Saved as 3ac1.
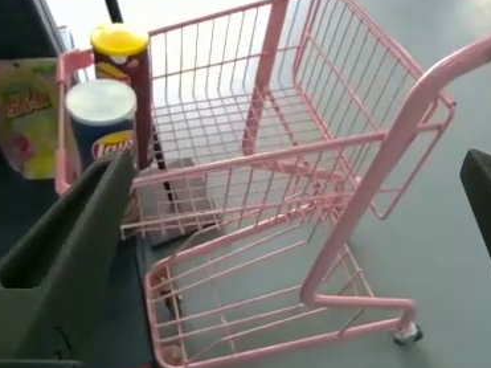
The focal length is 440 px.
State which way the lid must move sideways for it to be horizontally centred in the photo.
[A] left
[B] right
B
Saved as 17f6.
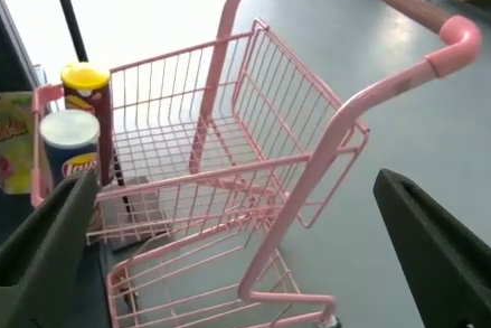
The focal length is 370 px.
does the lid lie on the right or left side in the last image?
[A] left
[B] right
A
